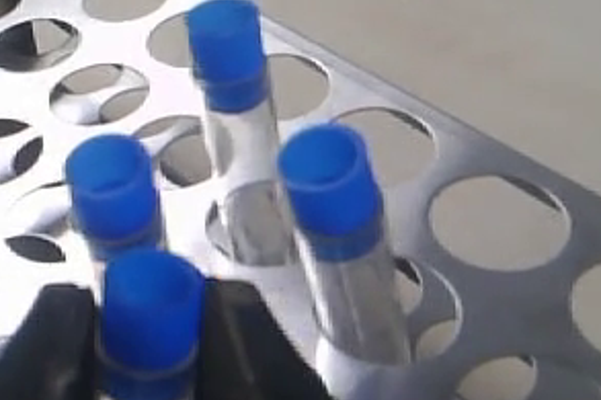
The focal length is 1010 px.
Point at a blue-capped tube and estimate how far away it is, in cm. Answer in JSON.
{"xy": [331, 187], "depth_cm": 12.2}
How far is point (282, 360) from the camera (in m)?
0.096
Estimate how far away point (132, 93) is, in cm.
21.9
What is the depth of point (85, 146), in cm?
13.2
